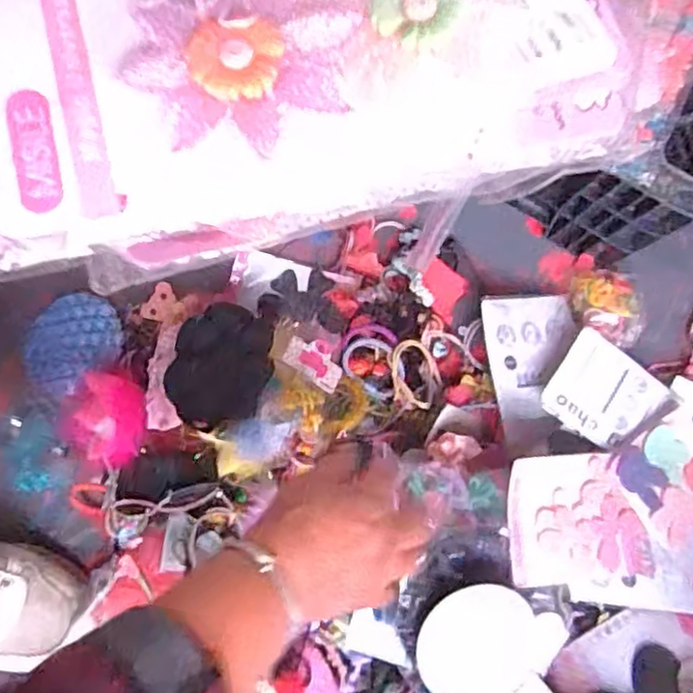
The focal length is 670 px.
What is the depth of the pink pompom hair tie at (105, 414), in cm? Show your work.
Edges: (105, 370), (105, 470)
Physical size: about 8.7 cm
Size in the image = 470 - 370 = 100 px
Depth = focal length * physical size / size in the image = 670 * 8.7 / 100 = 58.3 cm
